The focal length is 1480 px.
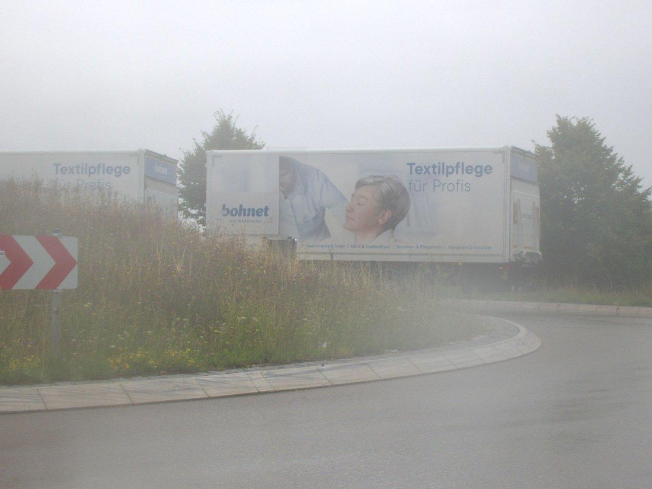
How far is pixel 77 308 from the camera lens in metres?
15.8

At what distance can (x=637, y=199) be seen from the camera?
141 ft

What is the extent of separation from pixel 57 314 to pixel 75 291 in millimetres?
1509

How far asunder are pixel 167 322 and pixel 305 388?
1.60 m

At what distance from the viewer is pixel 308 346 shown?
15.1 metres

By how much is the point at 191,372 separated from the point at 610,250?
29198 millimetres

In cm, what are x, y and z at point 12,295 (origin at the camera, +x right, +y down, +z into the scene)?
(-292, 47, 1378)

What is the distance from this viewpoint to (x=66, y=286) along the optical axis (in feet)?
46.1

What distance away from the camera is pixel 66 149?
3593 centimetres

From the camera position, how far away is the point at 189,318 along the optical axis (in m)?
16.2

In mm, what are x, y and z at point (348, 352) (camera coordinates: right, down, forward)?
(238, 1113, 15449)

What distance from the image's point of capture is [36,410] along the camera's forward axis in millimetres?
11619

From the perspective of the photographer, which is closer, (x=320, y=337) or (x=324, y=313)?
(x=320, y=337)

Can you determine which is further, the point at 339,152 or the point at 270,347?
the point at 339,152

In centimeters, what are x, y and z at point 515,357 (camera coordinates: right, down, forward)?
(217, 129, 1704)

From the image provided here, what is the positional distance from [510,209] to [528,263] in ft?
3.94

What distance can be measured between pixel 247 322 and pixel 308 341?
73.9 inches

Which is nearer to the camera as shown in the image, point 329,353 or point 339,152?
point 329,353

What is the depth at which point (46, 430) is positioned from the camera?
35.5 ft

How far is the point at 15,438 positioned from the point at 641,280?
34524mm

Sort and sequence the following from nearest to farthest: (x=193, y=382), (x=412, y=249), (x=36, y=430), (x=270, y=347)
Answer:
1. (x=36, y=430)
2. (x=193, y=382)
3. (x=270, y=347)
4. (x=412, y=249)

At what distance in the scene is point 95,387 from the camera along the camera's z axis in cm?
1388

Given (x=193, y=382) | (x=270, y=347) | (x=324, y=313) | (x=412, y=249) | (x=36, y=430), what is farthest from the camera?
(x=412, y=249)
